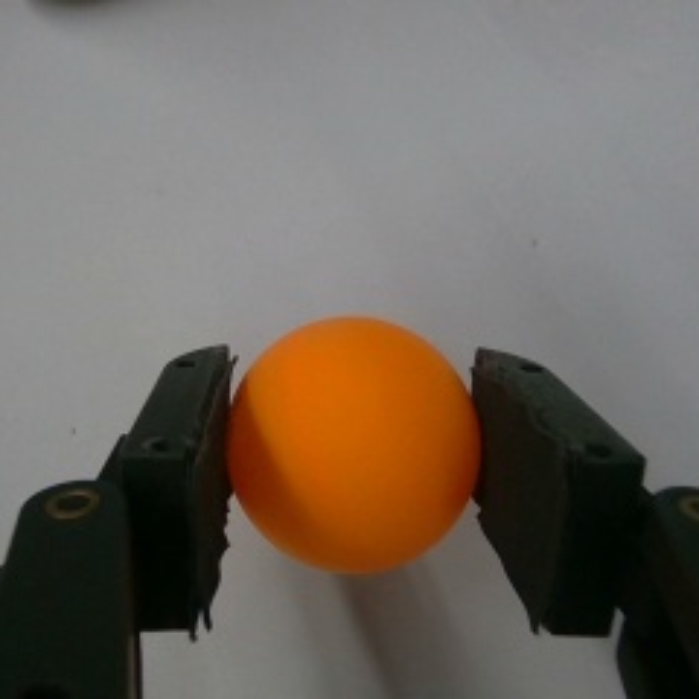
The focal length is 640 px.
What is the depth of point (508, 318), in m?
0.154
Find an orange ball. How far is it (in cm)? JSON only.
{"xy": [353, 438], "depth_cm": 7.7}
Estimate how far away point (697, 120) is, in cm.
17.2
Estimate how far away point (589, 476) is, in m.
0.068
